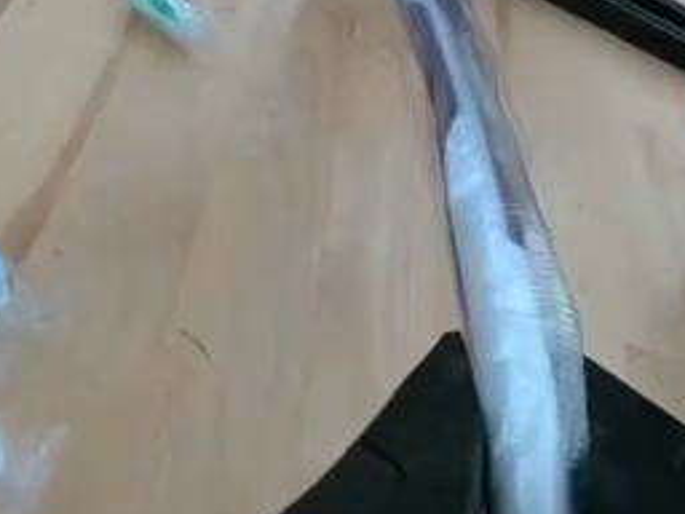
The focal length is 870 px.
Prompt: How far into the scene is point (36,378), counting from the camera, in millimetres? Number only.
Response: 243

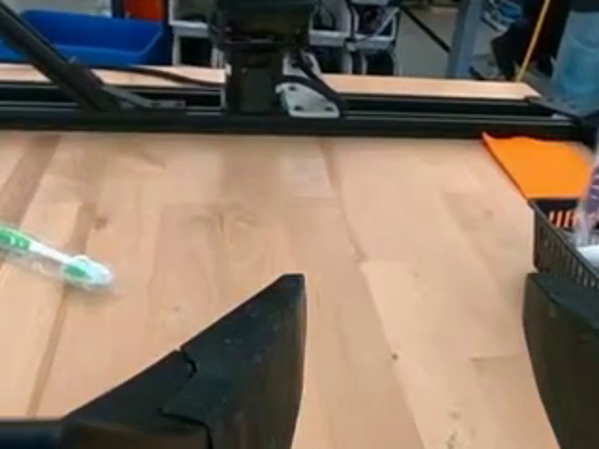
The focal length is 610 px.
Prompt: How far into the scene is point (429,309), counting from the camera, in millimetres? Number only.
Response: 392

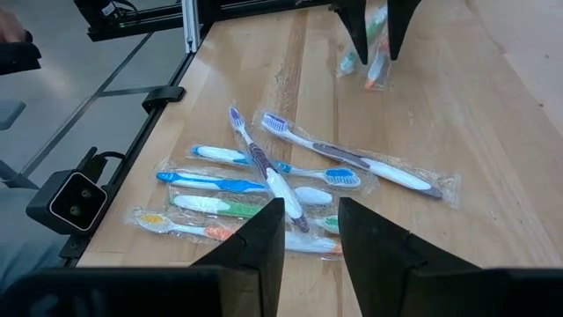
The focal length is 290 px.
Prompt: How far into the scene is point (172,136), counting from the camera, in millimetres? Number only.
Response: 342

